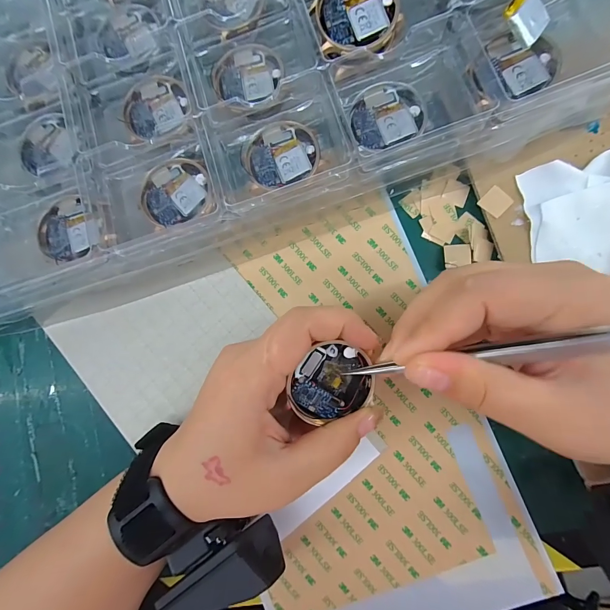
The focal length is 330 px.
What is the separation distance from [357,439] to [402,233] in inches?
5.09

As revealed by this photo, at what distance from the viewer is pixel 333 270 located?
0.21 metres

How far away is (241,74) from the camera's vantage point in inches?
8.18

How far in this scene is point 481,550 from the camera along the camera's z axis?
19.6 centimetres

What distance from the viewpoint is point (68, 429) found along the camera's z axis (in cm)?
22.5

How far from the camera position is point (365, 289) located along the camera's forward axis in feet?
0.70

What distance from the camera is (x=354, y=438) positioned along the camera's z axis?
157 millimetres

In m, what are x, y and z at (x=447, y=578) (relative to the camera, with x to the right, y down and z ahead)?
(0.085, 0.163, 0.196)

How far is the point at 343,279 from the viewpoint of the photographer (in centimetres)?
21.4

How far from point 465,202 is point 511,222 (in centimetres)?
2.9

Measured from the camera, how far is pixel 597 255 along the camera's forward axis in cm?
18.9

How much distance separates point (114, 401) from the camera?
221mm

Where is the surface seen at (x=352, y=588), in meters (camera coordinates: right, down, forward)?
(0.029, 0.173, 0.200)

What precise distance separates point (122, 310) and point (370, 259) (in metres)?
0.17

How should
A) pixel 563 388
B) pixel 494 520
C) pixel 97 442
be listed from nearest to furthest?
1. pixel 563 388
2. pixel 494 520
3. pixel 97 442

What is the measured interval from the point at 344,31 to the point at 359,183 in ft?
0.29

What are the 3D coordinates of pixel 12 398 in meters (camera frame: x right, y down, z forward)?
(-0.205, 0.066, 0.231)

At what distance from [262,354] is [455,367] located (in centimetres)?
7.8

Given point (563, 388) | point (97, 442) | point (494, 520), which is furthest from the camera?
point (97, 442)

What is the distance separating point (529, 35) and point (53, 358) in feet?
1.12

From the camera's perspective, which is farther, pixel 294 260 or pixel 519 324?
pixel 294 260

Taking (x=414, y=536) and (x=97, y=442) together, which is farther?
(x=97, y=442)
